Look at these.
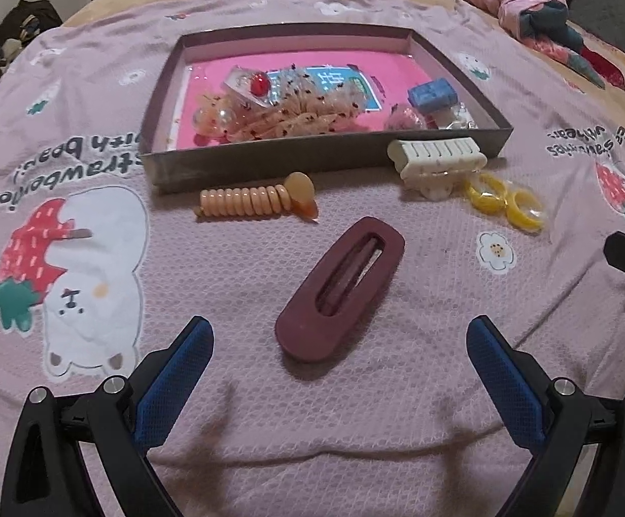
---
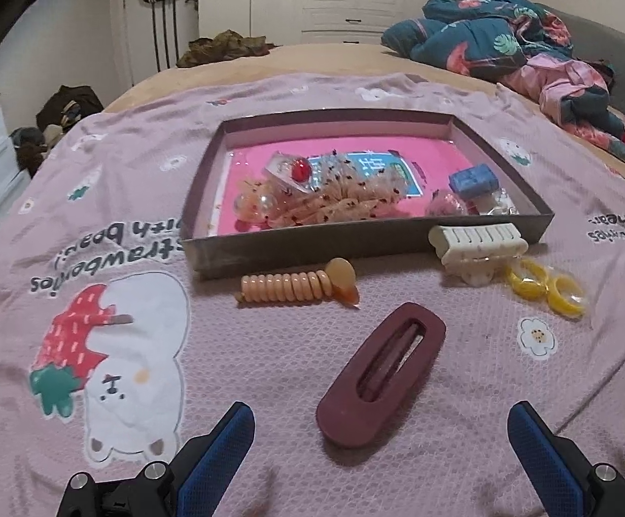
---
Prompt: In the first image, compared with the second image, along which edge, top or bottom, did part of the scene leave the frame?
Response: Top

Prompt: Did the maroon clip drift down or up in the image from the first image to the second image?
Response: Down

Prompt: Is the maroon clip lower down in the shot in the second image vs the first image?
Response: Yes

